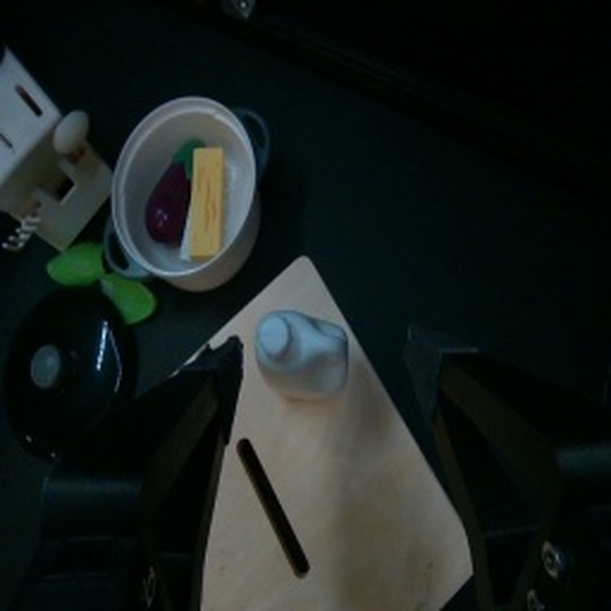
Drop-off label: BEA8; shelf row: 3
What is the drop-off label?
The drop-off label is BEA8.
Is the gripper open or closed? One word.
Open
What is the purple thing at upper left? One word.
Eggplant
Measure the little white bottle near (x=306, y=352) to the tan board near (x=332, y=514), straight line. (in cm) Digits only.
8.1
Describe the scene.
A dimly lit dark surface holds a light wooden board with a small pale bottle-like object on it, between two dark gripper fingers. To the upper left is a pale two-handled pot with a toy eggplant and a yellow block inside. A dark round lid, some green pieces and a cream-colored item with slots are at the left.
